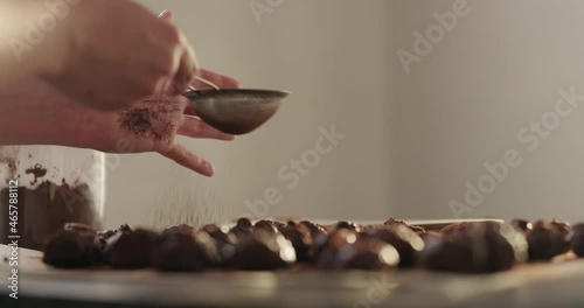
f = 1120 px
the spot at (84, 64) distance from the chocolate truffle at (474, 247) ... 0.20 m.
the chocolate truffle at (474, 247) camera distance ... 0.47 m.
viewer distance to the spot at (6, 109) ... 0.66 m.
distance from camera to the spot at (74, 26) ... 0.53 m.
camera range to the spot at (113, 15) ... 0.53 m.
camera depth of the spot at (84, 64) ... 0.54 m.
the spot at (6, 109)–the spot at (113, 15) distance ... 0.16 m.
